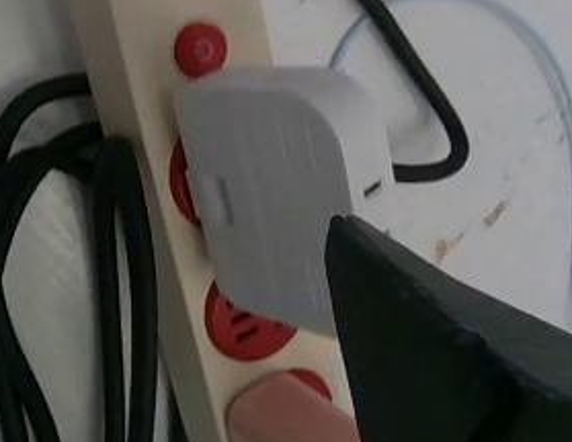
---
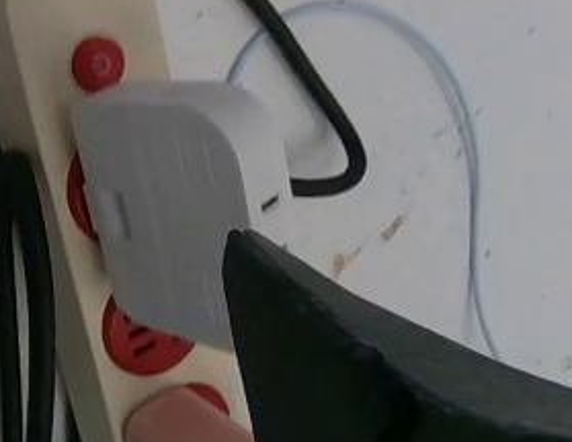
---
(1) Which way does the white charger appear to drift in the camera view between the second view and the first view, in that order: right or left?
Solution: Right.
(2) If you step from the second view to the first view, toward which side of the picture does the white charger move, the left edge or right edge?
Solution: Right edge.
